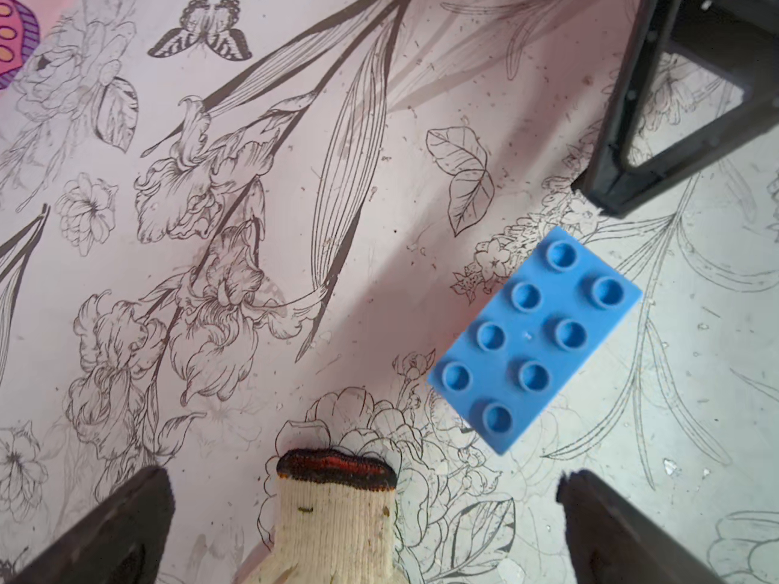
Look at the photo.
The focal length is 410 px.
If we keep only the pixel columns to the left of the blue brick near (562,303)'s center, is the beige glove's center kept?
yes
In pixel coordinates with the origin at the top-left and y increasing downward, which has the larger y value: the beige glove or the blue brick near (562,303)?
the beige glove
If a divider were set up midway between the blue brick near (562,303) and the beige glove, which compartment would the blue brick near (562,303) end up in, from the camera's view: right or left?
right
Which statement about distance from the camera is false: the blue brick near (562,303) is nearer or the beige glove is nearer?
the beige glove is nearer
